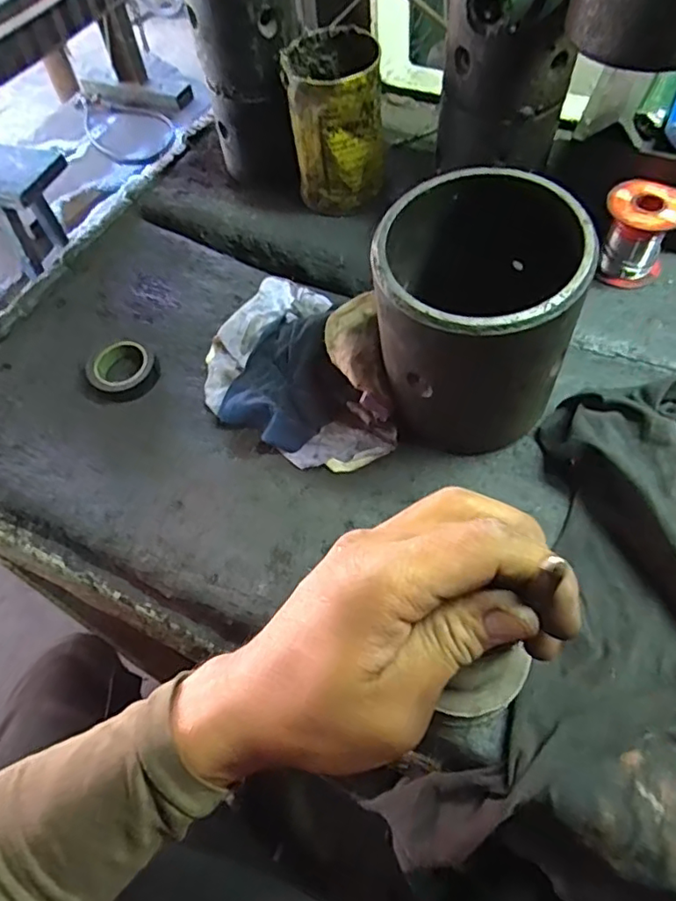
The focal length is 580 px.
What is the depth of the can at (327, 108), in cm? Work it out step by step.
Edges: (328, 26), (339, 215)
Real size ≈ 15.3 cm
Apparent size = √((339 − 328)² + (215 − 26)²) = 189 px
Depth = focal length × real size ÷ apparent size = 580 × 15.3 ÷ 189 = 47.0 cm
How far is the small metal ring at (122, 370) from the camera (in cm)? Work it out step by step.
Edges: (84, 370), (160, 370)
Real size ≈ 5.7 cm
Apparent size = 160 − 84 = 76 px
Depth = focal length × real size ÷ apparent size = 580 × 5.7 ÷ 76 = 43.5 cm
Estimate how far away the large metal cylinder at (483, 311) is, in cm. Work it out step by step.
Edges: (483, 166), (483, 454)
Real size ≈ 16.9 cm
Apparent size = 454 − 166 = 288 px
Depth = focal length × real size ÷ apparent size = 580 × 16.9 ÷ 288 = 34.0 cm
